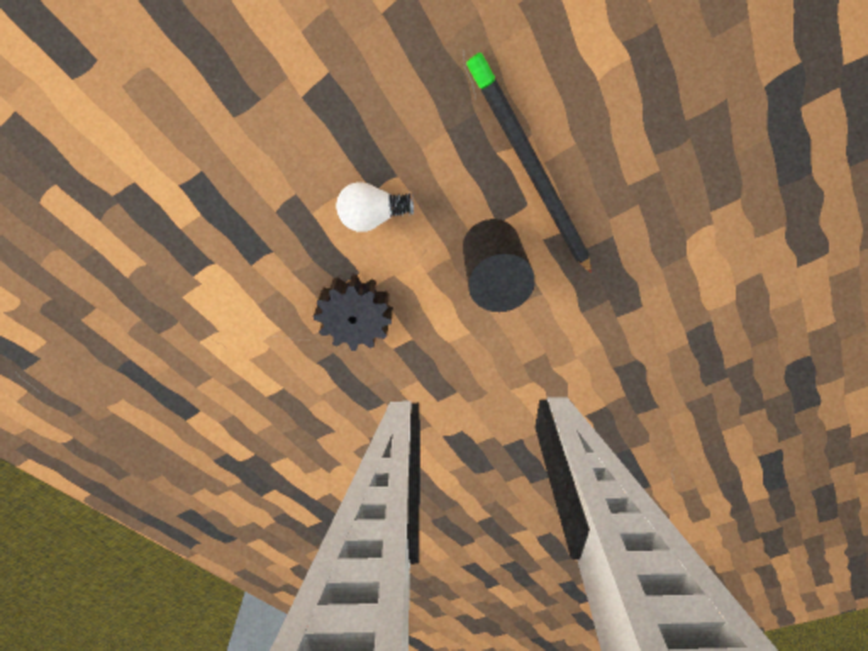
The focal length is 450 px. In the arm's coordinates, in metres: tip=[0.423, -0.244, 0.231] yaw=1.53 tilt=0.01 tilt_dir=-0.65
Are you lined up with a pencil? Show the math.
Pencil: pixel (528, 156)
Spot straight below the gripper: (447, 176)
Offset right in the image ~ 0.040 m
Offset up in the image ~ 0.012 m
Image right, in the arm's axes = (cos(yaw), sin(yaw)) = (cos(1.53), sin(1.53)) = (0.041, 0.999)
Image up, in the arm's axes = (-sin(yaw), cos(yaw)) = (-0.999, 0.041)
Move = offset right * image right + offset up * image up = 0.040 * (0.041, 0.999) + 0.012 * (-0.999, 0.041) = (-0.010, 0.040) m
Target = tip + move = (0.423, -0.244) + (-0.010, 0.040) = (0.413, -0.204) m
Distance to move = sqrt((-0.010)**2 + 0.040**2) = 0.041 m
Lined up (within 0.02 m)? 0.041 >= 0.02, so no
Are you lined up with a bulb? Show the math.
Bulb: pixel (370, 205)
Spot straight below the gripper: (447, 176)
Offset right in the image ~ -0.039 m
Offset up in the image ~ -0.008 m
Image right, in the arm's axes = (cos(yaw), sin(yaw)) = (cos(1.53), sin(1.53)) = (0.041, 0.999)
Image up, in the arm's axes = (-sin(yaw), cos(yaw)) = (-0.999, 0.041)
Move = offset right * image right + offset up * image up = -0.039 * (0.041, 0.999) + (-0.008) * (-0.999, 0.041) = (0.006, -0.039) m
Target = tip + move = (0.423, -0.244) + (0.006, -0.039) = (0.429, -0.283) m
Distance to move = sqrt(0.006**2 + (-0.039)**2) = 0.039 m
Lined up (within 0.02 m)? 0.039 >= 0.02, so no
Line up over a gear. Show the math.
Gear: pixel (353, 312)
Spot straight below the gripper: (447, 176)
Offset right in the image ~ -0.056 m
Offset up in the image ~ -0.074 m
Image right, in the arm's axes = (cos(yaw), sin(yaw)) = (cos(1.53), sin(1.53)) = (0.041, 0.999)
Image up, in the arm's axes = (-sin(yaw), cos(yaw)) = (-0.999, 0.041)
Move = offset right * image right + offset up * image up = -0.056 * (0.041, 0.999) + (-0.074) * (-0.999, 0.041) = (0.072, -0.059) m
Target = tip + move = (0.423, -0.244) + (0.072, -0.059) = (0.495, -0.303) m
Distance to move = sqrt(0.072**2 + (-0.059)**2) = 0.093 m
Lined up before moving (within 0.02 m)? 0.093 >= 0.02, so no
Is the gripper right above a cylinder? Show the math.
Cylinder: pixel (497, 267)
Spot straight below the gripper: (447, 176)
Offset right in the image ~ 0.022 m
Offset up in the image ~ -0.030 m
Image right, in the arm's axes = (cos(yaw), sin(yaw)) = (cos(1.53), sin(1.53)) = (0.041, 0.999)
Image up, in the arm's axes = (-sin(yaw), cos(yaw)) = (-0.999, 0.041)
Move = offset right * image right + offset up * image up = 0.022 * (0.041, 0.999) + (-0.030) * (-0.999, 0.041) = (0.031, 0.021) m
Target = tip + move = (0.423, -0.244) + (0.031, 0.021) = (0.454, -0.223) m
Distance to move = sqrt(0.031**2 + 0.021**2) = 0.037 m
Lined up (within 0.02 m)? 0.037 >= 0.02, so no
